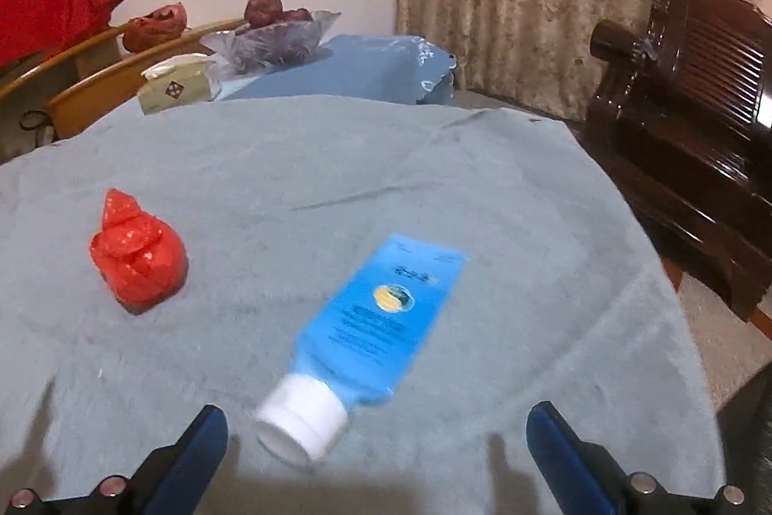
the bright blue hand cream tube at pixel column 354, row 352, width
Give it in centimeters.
roughly 4.6 centimeters
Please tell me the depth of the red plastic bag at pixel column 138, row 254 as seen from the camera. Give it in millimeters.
roughly 170 millimeters
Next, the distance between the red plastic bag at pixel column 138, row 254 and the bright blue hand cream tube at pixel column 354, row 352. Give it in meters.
roughly 0.128 meters
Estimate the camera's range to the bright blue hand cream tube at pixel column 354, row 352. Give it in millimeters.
roughly 153 millimeters
